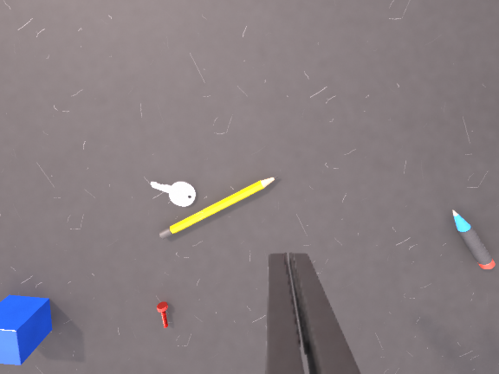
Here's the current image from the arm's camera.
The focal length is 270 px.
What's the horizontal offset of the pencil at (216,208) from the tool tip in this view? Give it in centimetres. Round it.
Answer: Left 6 cm
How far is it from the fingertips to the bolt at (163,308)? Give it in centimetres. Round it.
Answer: 28 cm
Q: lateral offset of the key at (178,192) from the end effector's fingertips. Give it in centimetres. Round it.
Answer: Left 10 cm
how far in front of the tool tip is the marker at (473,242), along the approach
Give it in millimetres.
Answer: 169 mm
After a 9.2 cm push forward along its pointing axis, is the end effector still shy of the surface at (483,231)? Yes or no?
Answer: Yes
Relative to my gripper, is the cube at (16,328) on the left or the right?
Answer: Left
